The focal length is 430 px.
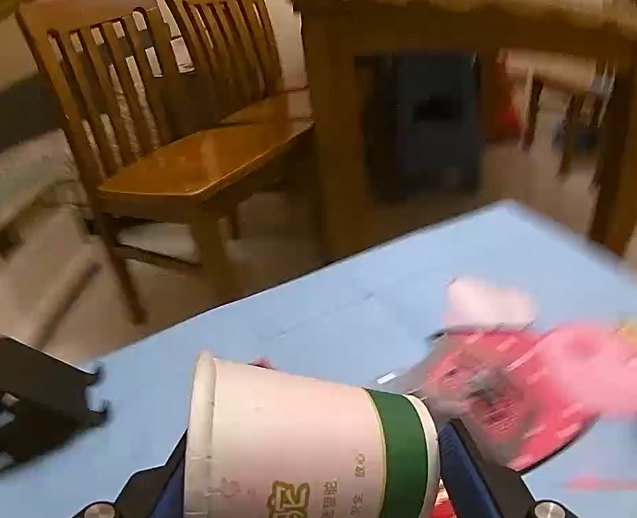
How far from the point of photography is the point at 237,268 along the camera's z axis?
1.302m

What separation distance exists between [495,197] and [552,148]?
2.628 feet

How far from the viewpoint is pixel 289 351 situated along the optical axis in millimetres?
322

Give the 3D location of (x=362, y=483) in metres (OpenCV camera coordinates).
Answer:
(0.011, 0.057, 0.097)

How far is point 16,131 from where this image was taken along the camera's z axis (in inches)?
81.05

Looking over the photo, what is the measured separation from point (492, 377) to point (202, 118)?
3.984ft

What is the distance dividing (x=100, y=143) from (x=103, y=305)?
1.818 ft

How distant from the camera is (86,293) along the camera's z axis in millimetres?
1319

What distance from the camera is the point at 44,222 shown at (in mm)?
1223

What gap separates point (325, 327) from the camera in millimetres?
337

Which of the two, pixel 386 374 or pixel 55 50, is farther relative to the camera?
pixel 55 50

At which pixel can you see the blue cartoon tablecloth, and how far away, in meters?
[318,316], 0.351 meters

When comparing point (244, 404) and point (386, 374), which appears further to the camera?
point (386, 374)

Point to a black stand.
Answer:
[33,405]

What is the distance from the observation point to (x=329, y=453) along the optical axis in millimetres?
97

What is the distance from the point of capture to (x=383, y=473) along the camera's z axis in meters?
0.100

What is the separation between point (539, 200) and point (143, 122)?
1.426 meters

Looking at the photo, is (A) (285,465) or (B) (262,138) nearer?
(A) (285,465)

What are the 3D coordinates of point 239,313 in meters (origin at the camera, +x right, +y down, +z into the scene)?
(-0.069, 0.047, 0.368)

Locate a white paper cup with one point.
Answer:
(290, 433)
